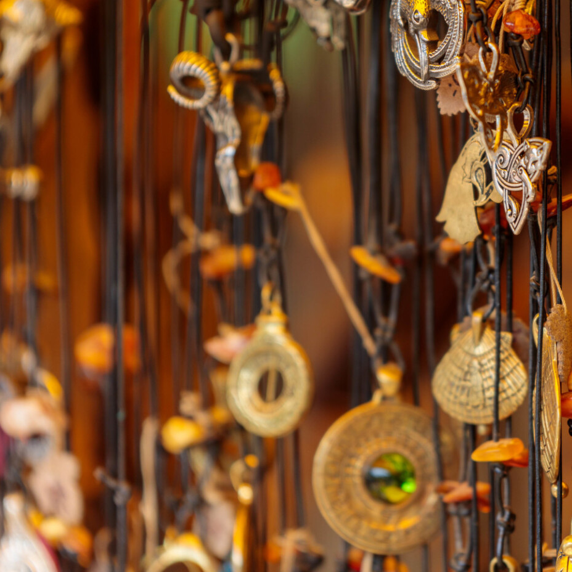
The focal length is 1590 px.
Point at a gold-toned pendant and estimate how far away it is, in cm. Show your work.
Location: (380, 473)
Edge pixels: (380, 553), (384, 367)
Apparent size = sqrt((384 - 380)**2 + (553 - 367)**2) = 186 px
Actual size ~ 4.6 cm
Distance = focal length * actual size / apparent size = 1590 * 4.6 / 186 = 39.3 cm
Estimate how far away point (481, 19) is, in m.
0.337
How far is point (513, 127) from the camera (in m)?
0.342
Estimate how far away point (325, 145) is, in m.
0.512
